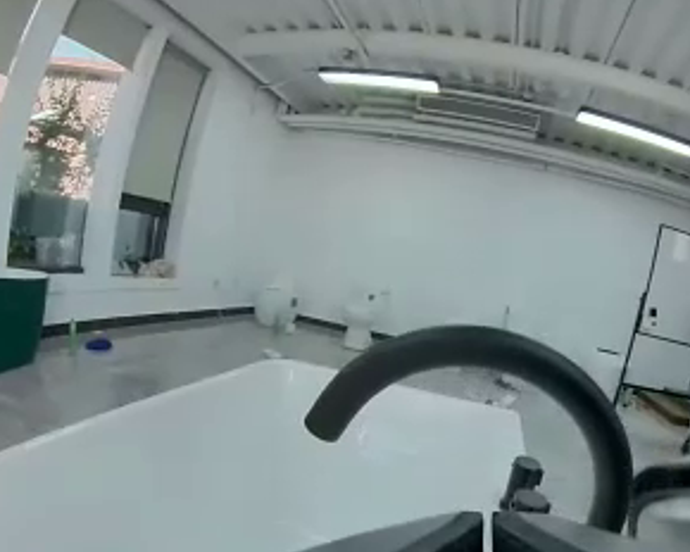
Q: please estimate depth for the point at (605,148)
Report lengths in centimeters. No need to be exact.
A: 341 centimeters
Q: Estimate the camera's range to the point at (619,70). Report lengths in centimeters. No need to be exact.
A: 214 centimeters
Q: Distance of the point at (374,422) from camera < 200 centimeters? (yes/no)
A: yes
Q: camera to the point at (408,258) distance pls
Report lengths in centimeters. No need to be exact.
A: 426 centimeters
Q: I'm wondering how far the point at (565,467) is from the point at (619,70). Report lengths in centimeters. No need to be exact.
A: 299 centimeters
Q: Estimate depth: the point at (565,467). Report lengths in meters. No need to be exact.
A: 1.53 meters
